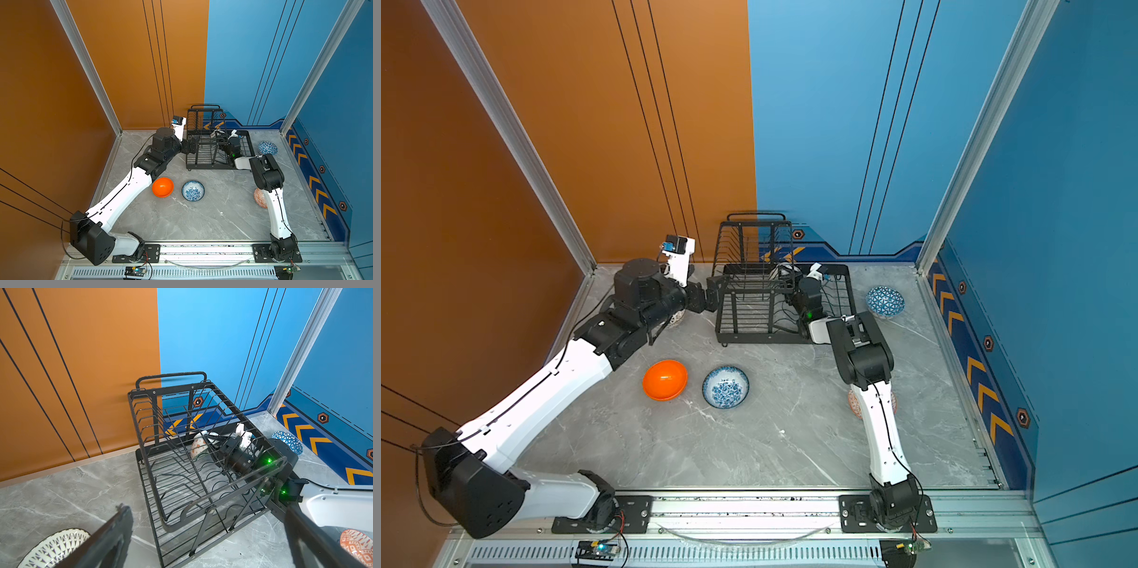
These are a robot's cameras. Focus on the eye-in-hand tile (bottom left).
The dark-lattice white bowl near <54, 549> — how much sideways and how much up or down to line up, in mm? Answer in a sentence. The in-plane displacement between the gripper axis and the dark-lattice white bowl near <54, 549> amounts to 294 millimeters left and 245 millimeters down.
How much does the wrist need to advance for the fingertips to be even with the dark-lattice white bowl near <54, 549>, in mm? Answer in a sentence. For the fingertips to be even with the dark-lattice white bowl near <54, 549>, the arm must advance 109 millimeters.
